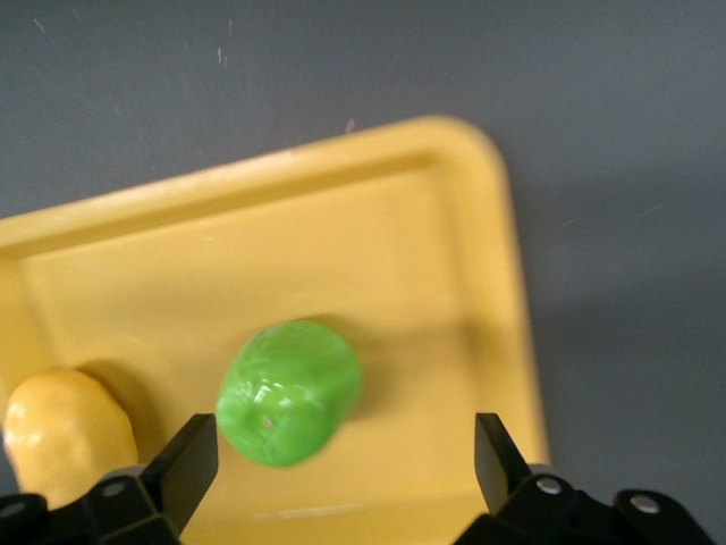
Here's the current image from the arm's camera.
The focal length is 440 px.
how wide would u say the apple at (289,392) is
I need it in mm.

around 78 mm

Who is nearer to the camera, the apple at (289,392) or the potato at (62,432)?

the apple

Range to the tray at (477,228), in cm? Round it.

around 23 cm

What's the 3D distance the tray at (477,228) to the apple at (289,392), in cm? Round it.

around 12 cm

